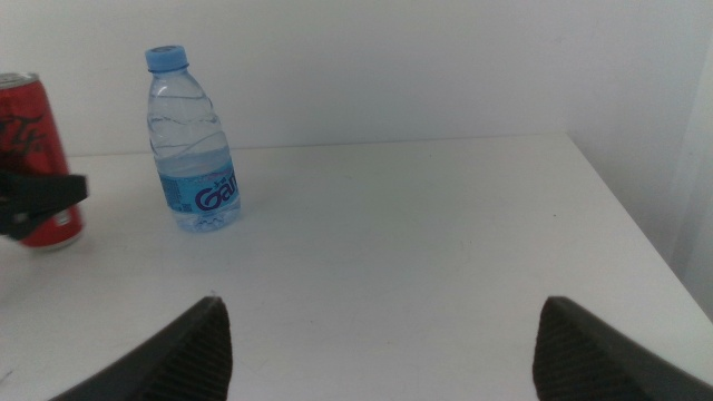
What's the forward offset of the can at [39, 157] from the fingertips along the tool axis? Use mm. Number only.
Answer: 311
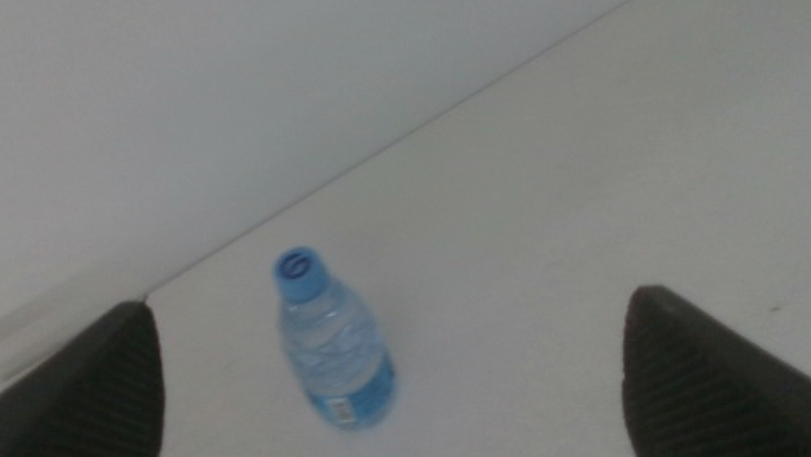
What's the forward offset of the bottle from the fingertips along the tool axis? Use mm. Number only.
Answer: 308
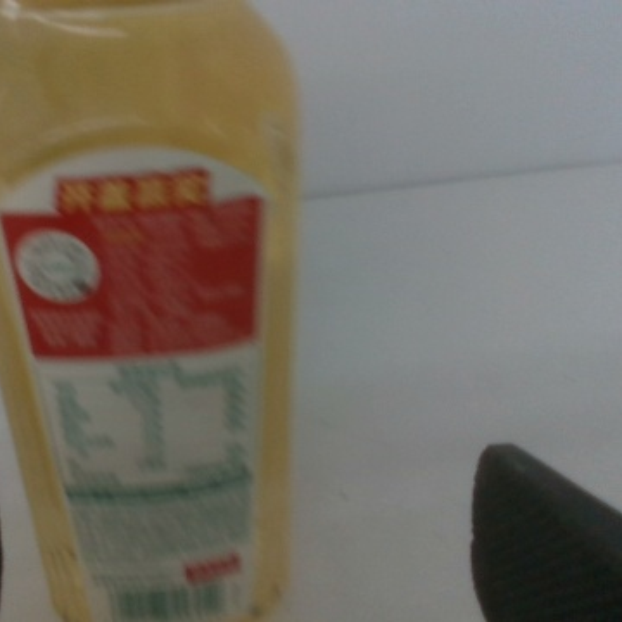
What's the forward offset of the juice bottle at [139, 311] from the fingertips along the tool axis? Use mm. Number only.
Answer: 21
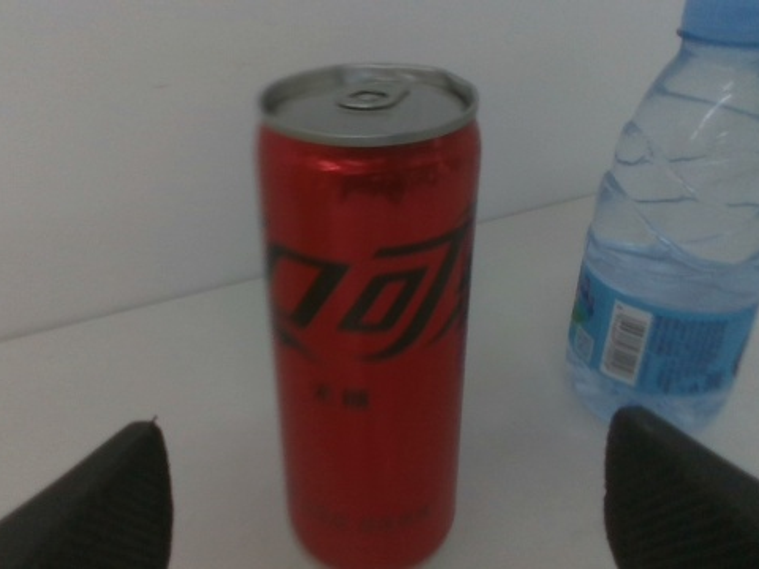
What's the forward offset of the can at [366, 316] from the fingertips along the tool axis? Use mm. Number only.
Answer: 52
